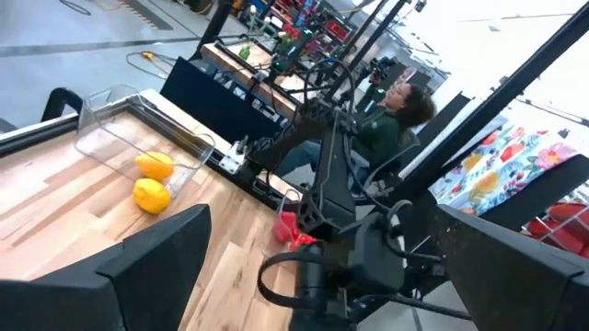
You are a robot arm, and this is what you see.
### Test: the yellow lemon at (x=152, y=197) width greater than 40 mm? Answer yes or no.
yes

